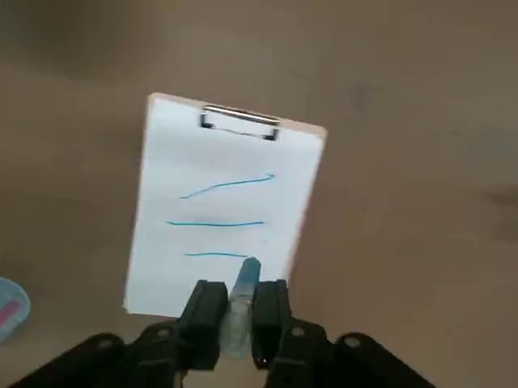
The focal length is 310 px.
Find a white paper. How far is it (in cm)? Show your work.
Location: (188, 158)
Edge pixels: (138, 203), (296, 241)
Size in pixels = √((296 − 138)² + (241 − 203)²) = 163 px
Real size ≈ 21.9 cm
Distance from the camera = focal length × real size / size in pixels = 310 × 21.9 / 163 = 41.7 cm
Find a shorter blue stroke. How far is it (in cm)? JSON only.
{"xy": [207, 254], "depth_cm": 43.3}
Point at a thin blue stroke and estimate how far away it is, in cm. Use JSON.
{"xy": [270, 177], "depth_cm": 41.0}
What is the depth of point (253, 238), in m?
0.43
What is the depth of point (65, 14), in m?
0.33
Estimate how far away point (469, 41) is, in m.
0.39
